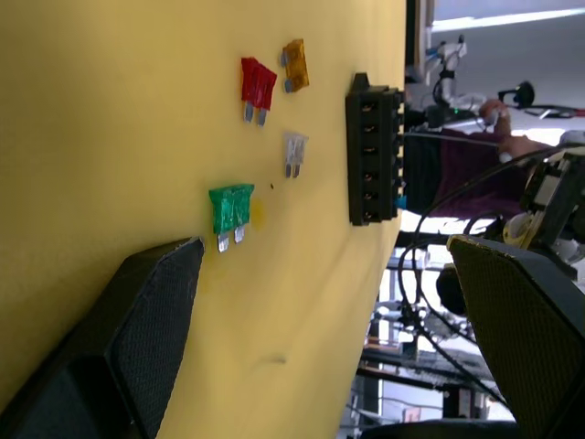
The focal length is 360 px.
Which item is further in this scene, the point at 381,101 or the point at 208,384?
the point at 381,101

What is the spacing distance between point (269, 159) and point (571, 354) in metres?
0.11

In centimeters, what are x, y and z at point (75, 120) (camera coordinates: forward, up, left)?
(6.7, 1.9, 4.1)

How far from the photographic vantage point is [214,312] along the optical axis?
0.11 meters

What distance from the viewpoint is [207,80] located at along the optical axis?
10.3 centimetres

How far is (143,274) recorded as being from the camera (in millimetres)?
69

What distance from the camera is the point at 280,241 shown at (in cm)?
15.4

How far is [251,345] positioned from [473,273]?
80 mm

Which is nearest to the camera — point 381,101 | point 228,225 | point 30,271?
point 30,271

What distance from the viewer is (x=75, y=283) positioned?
0.221ft

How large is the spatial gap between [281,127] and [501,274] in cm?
10.4

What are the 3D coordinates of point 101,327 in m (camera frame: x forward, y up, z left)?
(0.059, -0.018, 0.032)

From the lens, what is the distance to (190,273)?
0.09m

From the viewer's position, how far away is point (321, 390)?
0.707 ft

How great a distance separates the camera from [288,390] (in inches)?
6.54

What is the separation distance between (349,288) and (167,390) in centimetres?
22.6

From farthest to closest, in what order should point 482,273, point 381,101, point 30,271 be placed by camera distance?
point 381,101
point 482,273
point 30,271

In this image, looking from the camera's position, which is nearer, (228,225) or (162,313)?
(162,313)

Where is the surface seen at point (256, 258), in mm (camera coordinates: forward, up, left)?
(134, -15, 13)

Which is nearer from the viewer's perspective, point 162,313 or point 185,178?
point 162,313

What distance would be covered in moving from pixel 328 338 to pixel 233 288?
0.13 meters

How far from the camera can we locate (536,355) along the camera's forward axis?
0.213ft

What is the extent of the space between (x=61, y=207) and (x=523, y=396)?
0.10 meters
